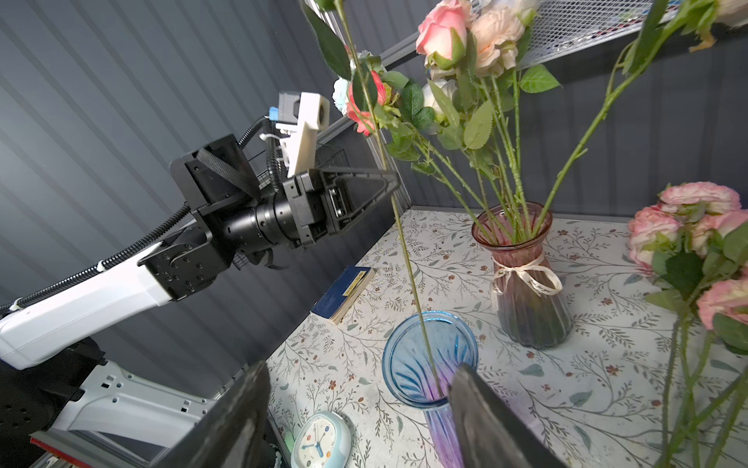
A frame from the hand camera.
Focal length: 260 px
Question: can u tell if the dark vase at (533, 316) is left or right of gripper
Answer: right

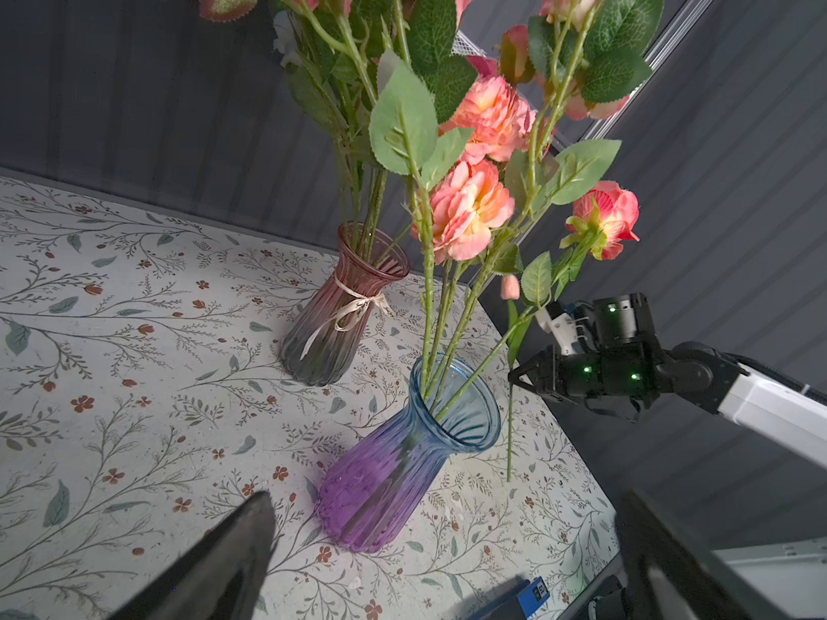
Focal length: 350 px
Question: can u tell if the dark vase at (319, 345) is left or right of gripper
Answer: left

